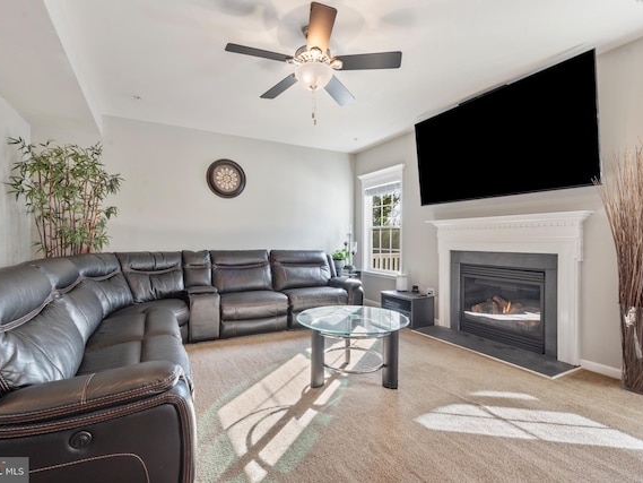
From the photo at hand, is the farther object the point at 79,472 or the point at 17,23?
the point at 17,23

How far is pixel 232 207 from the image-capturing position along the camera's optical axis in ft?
15.7

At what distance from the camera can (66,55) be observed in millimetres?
2226

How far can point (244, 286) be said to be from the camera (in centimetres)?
425

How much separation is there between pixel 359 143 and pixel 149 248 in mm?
3388

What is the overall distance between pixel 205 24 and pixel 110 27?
0.68 metres

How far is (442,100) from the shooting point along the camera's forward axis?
359cm

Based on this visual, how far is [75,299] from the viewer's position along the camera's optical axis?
2152mm

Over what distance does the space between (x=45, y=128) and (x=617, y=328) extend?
593 centimetres

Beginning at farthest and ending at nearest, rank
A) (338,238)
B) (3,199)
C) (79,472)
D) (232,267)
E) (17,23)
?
(338,238)
(232,267)
(3,199)
(17,23)
(79,472)

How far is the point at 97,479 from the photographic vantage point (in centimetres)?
101

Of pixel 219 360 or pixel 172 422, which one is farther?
pixel 219 360

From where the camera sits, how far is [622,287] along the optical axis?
2.54m

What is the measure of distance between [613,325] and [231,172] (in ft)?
14.8

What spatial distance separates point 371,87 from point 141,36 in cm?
200

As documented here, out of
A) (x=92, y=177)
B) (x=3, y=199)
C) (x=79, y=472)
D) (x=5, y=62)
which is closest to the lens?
(x=79, y=472)

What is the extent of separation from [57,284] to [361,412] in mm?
2084

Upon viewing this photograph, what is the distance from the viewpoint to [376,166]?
5298mm

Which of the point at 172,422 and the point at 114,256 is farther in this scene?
the point at 114,256

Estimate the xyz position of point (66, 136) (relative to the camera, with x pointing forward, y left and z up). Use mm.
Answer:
(3774, 2980, 1225)

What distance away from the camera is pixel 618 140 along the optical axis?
8.92 feet

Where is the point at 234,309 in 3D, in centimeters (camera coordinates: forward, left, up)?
(365, 97, -75)

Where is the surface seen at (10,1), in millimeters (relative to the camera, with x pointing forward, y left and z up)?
(1678, 1620, 1248)
